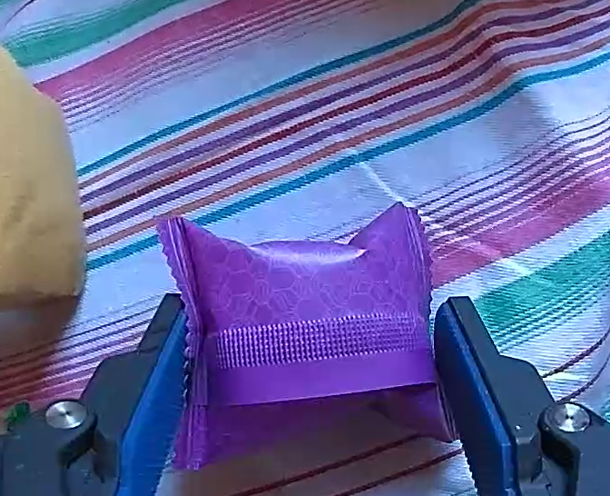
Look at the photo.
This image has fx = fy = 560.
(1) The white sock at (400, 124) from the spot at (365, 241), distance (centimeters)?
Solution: I don't see any white sock in this image.
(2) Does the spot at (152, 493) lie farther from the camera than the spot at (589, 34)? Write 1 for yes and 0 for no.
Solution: 0
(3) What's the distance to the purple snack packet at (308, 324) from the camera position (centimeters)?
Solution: 10 centimeters
